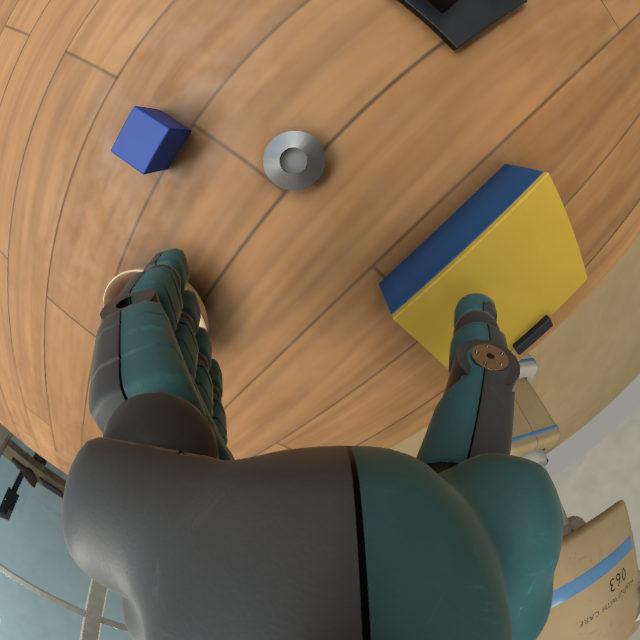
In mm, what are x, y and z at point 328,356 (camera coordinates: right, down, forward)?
(12, 51, 393)

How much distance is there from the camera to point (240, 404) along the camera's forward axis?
0.453 m

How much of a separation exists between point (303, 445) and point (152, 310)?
0.513 meters

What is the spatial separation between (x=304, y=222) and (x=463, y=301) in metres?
0.191

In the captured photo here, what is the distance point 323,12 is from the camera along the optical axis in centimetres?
15.8

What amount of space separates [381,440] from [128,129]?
0.620 metres

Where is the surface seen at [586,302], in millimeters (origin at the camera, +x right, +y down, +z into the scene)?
(1788, -117, 1288)

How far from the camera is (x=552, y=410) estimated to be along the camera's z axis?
6.367 ft

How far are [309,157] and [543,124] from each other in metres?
0.296

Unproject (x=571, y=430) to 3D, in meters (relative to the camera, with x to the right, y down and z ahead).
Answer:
(3.069, 1.348, 2.274)

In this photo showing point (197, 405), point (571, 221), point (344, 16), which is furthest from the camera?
point (571, 221)

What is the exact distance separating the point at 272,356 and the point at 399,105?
351 millimetres

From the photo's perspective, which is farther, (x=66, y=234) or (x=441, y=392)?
(x=441, y=392)

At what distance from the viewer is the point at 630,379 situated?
1877 mm

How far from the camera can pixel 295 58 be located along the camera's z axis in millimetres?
190

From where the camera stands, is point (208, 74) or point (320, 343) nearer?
point (208, 74)

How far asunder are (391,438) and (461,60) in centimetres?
61.3

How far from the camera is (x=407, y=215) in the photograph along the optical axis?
0.934 ft

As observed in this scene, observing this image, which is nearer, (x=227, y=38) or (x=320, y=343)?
(x=227, y=38)

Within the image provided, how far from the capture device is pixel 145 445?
0.038 meters

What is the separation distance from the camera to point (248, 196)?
0.272 metres

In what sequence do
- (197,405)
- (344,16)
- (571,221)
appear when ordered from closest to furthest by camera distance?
(197,405) → (344,16) → (571,221)

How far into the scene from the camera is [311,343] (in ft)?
1.248
